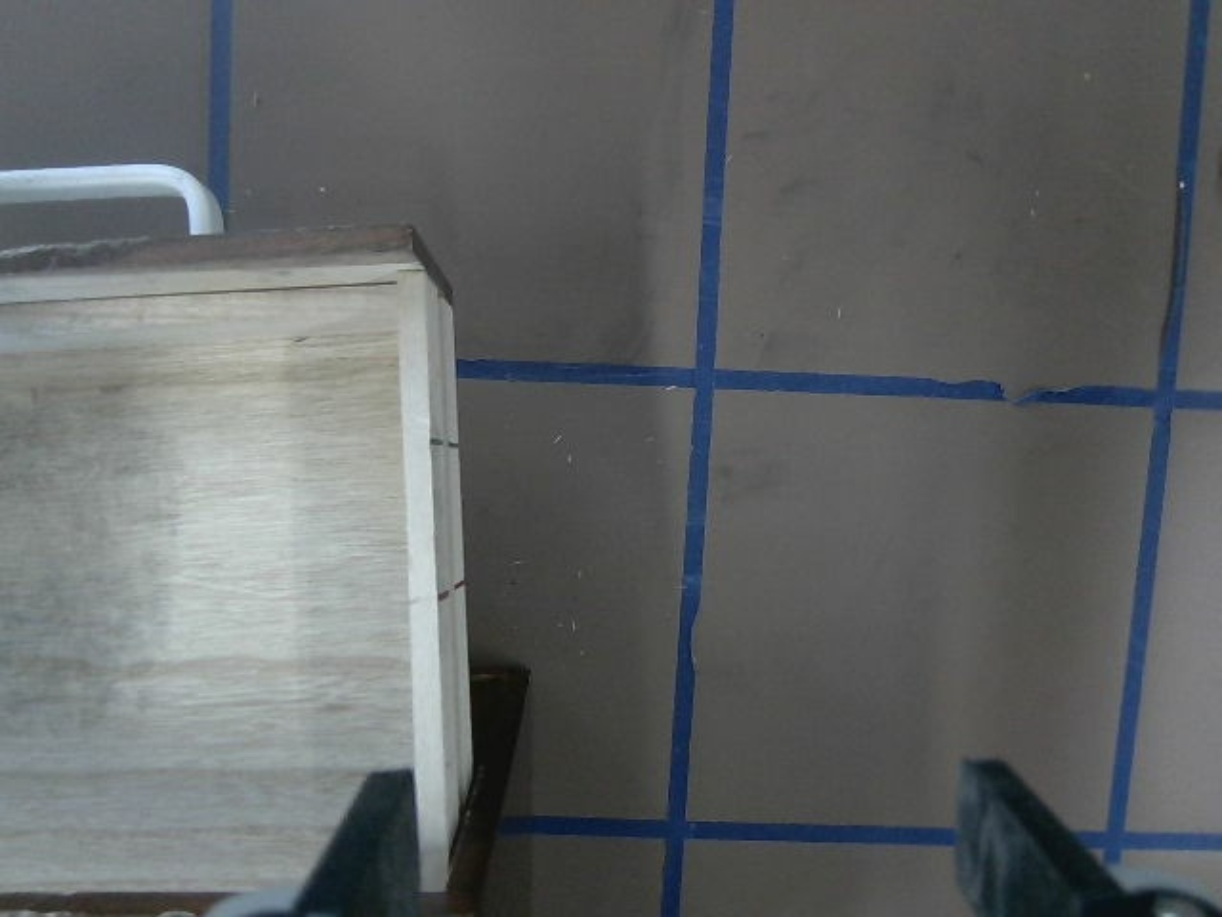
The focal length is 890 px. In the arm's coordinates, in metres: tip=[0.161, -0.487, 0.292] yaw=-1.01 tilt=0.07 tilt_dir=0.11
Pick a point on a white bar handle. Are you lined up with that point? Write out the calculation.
White bar handle: at (86, 182)
Where the gripper would land: (625, 551)
Offset right in the picture ≈ -0.187 m
Offset up in the picture ≈ 0.152 m
Picture right, in the arm's axes = (cos(yaw), sin(yaw)) = (cos(-1.01), sin(-1.01)) = (0.532, -0.847)
Picture up, in the arm's axes = (-sin(yaw), cos(yaw)) = (0.847, 0.532)
Move = offset right × picture right + offset up × picture up = -0.187 × (0.532, -0.847) + 0.152 × (0.847, 0.532) = (0.029, 0.239) m
Goal = tip + move = (0.161, -0.487) + (0.029, 0.239) = (0.190, -0.248) m
Distance to move = √(0.029² + 0.239²) = 0.241 m
Lined up (within 0.02 m)? 0.241 ≥ 0.02, so no
